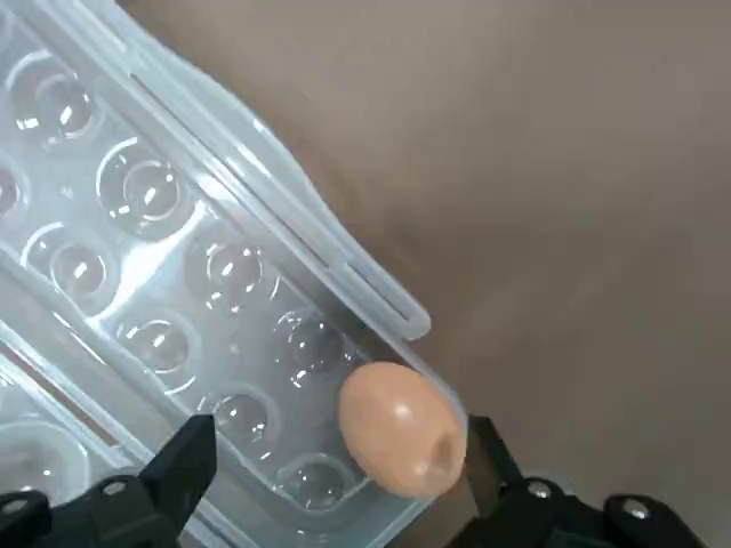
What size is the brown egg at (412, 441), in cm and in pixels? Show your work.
Real span ≈ 5.3 cm
Edges: (348, 377), (454, 483)
Span in pixels = √((454 - 348)² + (483 - 377)²) = 150 px
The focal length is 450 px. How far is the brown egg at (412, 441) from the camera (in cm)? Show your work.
Depth = focal length × real span / span in pixels = 450 × 5.3 / 150 = 15.9 cm
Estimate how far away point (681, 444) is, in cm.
20.6
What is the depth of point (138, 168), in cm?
18.1
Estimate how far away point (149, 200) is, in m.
0.183
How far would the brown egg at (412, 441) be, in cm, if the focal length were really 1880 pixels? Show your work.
Depth = focal length × real span / span in pixels = 1880 × 5.3 / 150 = 66.4 cm
